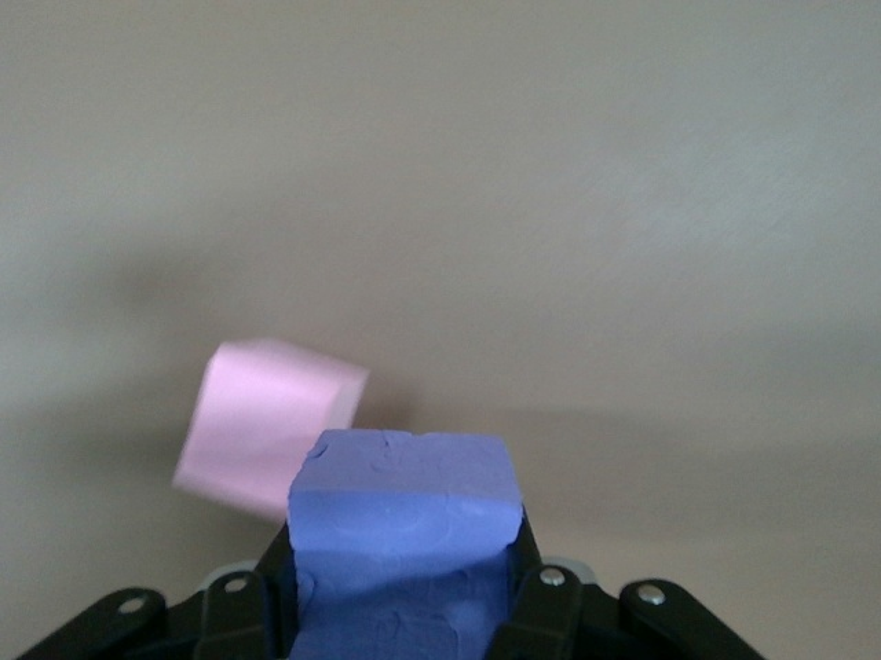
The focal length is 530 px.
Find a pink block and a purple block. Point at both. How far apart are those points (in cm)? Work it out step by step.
Pink block: pixel (270, 395), depth ≈ 23.5 cm
Purple block: pixel (405, 521), depth ≈ 13.3 cm
Offset across the image ≈ 7.0 cm
Depth offset = 23.5 - 13.3 = 10.2 cm
Distance = sqrt(offset across the image^2 + depth offset^2) = sqrt(7.0^2 + 10.2^2) = 12.4 cm
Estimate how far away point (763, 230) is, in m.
0.269
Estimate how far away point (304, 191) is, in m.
0.291
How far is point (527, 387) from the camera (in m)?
0.284
